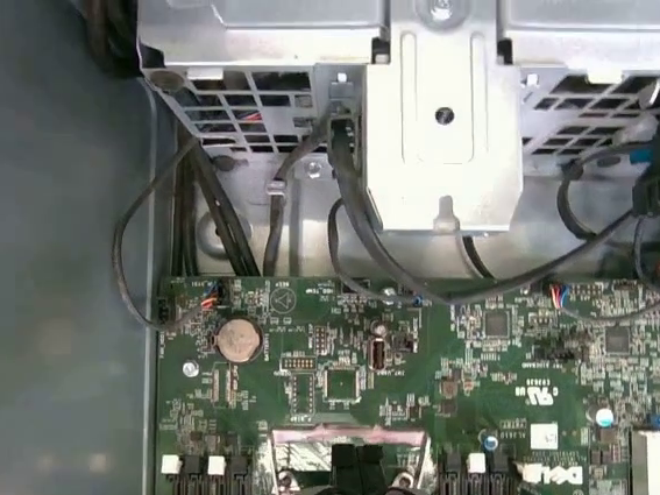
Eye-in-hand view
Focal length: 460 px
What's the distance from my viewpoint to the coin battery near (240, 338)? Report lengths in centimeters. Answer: 21.5 centimeters from the camera.
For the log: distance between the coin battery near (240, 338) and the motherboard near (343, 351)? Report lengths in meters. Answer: The distance is about 0.049 meters.
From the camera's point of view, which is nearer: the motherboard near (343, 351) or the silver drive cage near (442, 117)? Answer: The silver drive cage is closer to the camera.
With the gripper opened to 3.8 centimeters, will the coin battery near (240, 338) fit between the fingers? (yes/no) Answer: Yes
